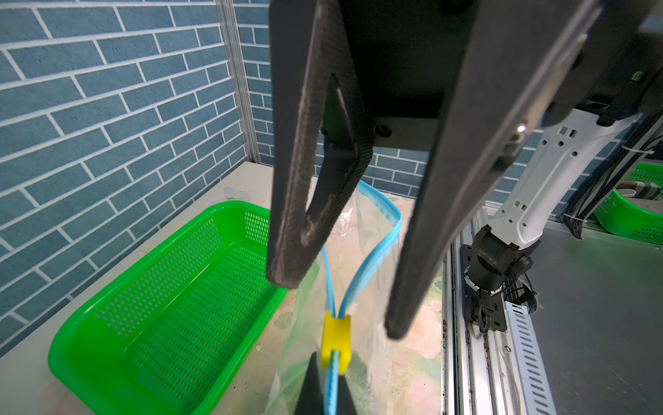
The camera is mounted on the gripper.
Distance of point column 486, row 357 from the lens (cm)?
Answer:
40.8 cm
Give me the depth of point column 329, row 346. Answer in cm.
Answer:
8.4 cm
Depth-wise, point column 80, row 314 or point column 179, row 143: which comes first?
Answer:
Point column 80, row 314
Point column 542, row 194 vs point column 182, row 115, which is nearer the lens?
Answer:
Point column 542, row 194
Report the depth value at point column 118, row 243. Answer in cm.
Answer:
52.8 cm
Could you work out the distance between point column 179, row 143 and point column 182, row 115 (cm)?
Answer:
6.8 cm
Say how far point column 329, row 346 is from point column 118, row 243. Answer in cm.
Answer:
64.7 cm
